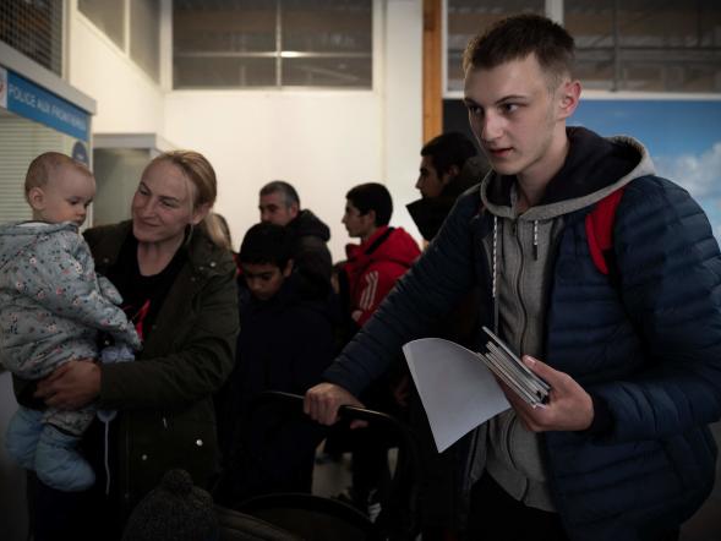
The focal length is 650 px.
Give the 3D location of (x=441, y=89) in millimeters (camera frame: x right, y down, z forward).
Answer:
(955, -2139, 7708)

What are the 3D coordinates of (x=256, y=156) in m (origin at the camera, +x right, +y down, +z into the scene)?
(-1.24, -1.36, 7.70)

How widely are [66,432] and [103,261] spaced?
48cm

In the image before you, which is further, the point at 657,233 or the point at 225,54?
the point at 225,54

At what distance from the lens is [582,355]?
1.19m

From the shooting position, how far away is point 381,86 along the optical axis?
307 inches

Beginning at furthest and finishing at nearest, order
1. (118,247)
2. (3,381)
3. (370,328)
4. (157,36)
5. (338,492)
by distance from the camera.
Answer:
(157,36)
(338,492)
(3,381)
(118,247)
(370,328)

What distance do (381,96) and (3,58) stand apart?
5672 mm

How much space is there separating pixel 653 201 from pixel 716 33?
8.18m

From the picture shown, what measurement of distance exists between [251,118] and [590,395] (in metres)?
7.14

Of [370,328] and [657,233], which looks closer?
[657,233]

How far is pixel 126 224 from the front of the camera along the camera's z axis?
6.32 ft

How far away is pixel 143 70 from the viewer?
689 cm

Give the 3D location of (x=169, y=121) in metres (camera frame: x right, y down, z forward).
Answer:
(-2.29, -1.78, 7.71)

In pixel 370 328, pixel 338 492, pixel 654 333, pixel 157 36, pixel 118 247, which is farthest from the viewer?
pixel 157 36

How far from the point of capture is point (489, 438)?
1446 millimetres

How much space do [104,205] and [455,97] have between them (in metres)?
4.58

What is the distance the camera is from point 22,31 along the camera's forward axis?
3.24 meters

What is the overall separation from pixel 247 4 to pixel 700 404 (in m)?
7.75

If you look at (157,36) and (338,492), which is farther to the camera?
(157,36)

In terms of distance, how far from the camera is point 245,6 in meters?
7.74

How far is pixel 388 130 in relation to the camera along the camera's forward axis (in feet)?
24.9

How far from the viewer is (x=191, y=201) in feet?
6.07
